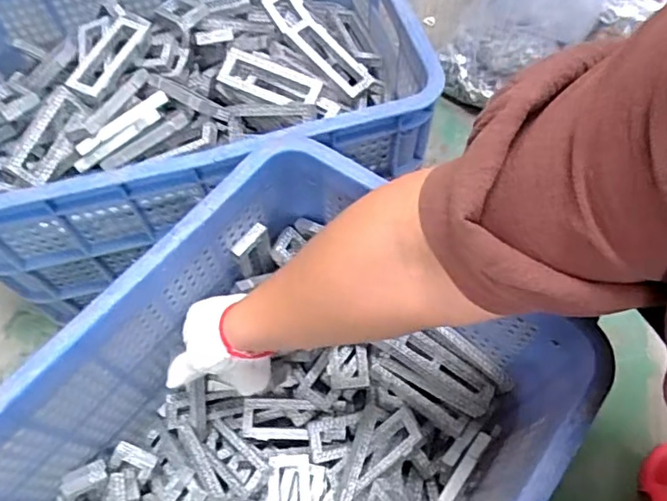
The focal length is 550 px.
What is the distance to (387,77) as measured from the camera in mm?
699

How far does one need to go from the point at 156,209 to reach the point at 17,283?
8.00 inches

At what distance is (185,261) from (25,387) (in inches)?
6.16

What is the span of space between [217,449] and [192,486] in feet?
0.261

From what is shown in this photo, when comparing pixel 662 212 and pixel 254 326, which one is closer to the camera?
pixel 662 212

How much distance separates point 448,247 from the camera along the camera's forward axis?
0.278 meters

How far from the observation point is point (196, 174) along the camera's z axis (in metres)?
0.523

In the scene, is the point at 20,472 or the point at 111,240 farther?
the point at 111,240

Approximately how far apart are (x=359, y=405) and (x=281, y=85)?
1.214 feet

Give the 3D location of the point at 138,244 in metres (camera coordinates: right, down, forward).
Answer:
(-0.210, -0.007, 0.595)

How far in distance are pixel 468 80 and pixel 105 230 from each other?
579 millimetres

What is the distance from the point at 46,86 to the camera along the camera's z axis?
2.238 feet

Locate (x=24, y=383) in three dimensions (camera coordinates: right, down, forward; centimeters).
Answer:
(-23.0, 9.9, 41.2)

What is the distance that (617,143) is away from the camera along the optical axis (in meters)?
0.199

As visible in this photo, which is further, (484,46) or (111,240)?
(484,46)

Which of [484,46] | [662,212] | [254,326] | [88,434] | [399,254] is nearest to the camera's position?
[662,212]

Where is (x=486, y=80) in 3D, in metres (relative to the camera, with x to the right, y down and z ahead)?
(0.237, -0.263, 0.860)

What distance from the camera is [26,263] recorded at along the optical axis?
1.890 ft

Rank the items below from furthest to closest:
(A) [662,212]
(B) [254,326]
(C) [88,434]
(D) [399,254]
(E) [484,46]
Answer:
1. (E) [484,46]
2. (C) [88,434]
3. (B) [254,326]
4. (D) [399,254]
5. (A) [662,212]

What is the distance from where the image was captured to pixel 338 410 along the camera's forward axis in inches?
24.04

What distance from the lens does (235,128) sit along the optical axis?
61.3cm

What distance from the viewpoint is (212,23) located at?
67.8cm

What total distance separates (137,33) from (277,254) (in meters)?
0.300
